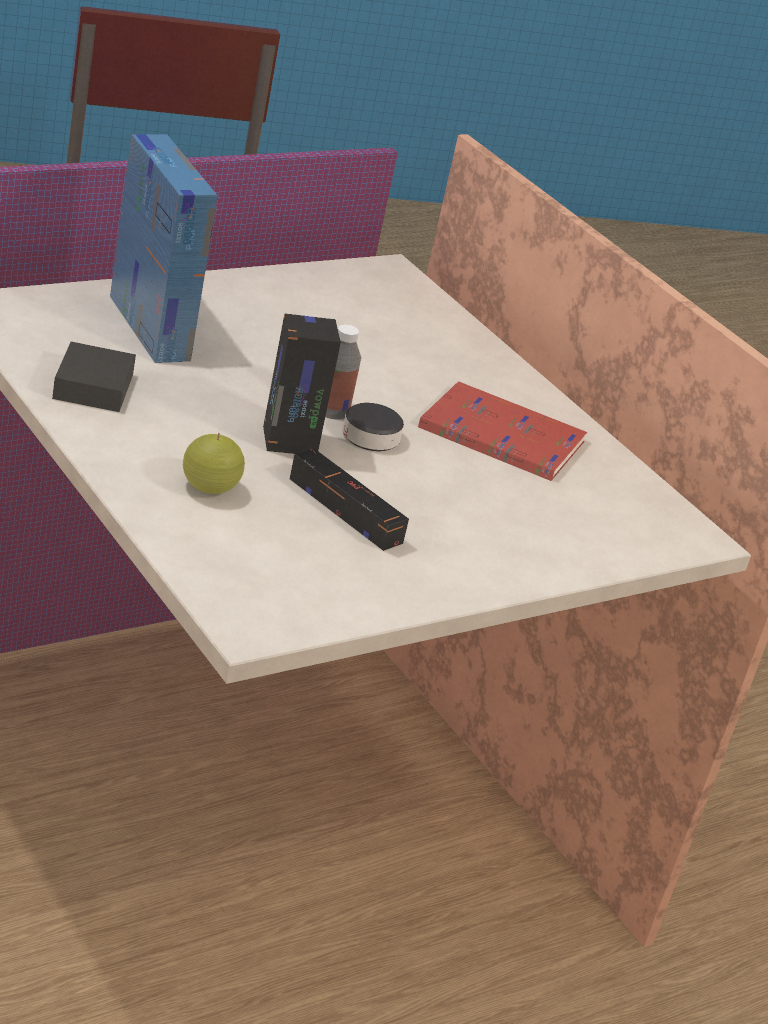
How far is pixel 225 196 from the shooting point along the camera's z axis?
123.83 inches

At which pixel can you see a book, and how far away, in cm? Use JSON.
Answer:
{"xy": [503, 430], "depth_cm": 280.5}

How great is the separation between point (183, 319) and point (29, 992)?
1.02m

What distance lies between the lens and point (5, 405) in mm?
3143

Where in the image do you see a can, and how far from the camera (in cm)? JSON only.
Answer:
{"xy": [373, 426], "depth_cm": 270.2}

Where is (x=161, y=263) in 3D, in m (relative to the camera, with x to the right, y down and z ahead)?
(-0.322, -0.359, 2.746)

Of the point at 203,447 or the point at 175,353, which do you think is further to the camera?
the point at 175,353

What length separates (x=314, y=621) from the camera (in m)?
2.34

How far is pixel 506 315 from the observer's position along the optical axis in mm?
3196

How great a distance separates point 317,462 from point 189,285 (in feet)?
1.21

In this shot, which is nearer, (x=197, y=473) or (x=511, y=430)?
(x=197, y=473)

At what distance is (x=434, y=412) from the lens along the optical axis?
9.219 ft

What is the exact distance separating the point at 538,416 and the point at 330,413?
0.33 m

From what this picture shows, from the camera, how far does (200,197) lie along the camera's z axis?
2678 millimetres

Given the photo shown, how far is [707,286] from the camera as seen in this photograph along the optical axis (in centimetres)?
547.8

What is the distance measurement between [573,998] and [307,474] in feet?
3.31

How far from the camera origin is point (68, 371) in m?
2.66

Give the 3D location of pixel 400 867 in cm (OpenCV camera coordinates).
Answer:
(2.8, 59.5, 317.6)
